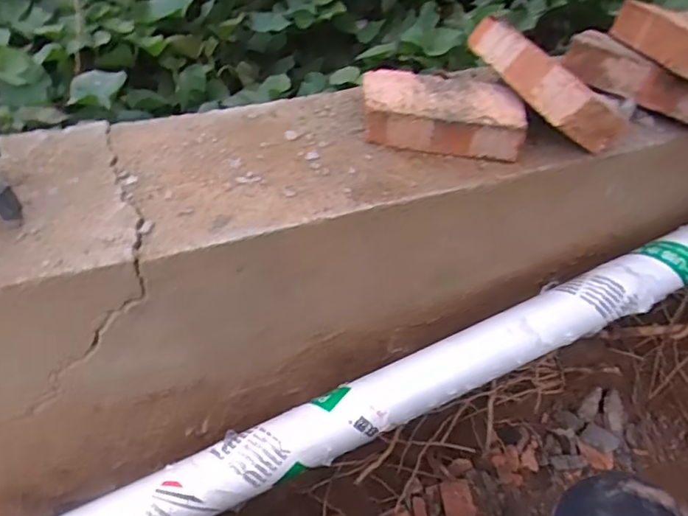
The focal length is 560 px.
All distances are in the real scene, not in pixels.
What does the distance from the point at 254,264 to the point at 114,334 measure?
0.170 meters

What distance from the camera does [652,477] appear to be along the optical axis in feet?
3.687

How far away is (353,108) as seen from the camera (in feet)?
2.491

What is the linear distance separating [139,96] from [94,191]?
557 millimetres

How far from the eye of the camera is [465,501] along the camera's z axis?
1001 millimetres

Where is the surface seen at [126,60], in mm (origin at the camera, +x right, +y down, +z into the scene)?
(-427, -388, 1109)

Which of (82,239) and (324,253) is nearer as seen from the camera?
(82,239)

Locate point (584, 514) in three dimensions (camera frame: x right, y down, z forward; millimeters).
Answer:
(186, 198, 436)

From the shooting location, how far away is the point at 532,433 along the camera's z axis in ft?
3.573

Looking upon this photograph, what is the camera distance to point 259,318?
0.690 metres

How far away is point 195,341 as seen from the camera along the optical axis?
673mm

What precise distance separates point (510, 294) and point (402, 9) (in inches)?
32.39

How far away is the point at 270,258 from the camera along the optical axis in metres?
0.616

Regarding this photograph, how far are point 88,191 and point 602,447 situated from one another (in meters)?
0.998

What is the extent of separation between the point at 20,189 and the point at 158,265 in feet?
0.589

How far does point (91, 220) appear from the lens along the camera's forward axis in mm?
580

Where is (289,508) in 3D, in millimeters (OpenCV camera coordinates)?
(-93, 426, 961)

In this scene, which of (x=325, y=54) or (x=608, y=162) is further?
(x=325, y=54)

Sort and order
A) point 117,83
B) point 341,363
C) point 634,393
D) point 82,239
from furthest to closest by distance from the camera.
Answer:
point 634,393
point 117,83
point 341,363
point 82,239

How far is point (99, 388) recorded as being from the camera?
66.1 centimetres

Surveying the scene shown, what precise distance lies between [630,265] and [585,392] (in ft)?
1.377

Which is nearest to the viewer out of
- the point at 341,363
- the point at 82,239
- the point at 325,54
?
the point at 82,239

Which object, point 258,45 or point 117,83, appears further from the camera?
point 258,45
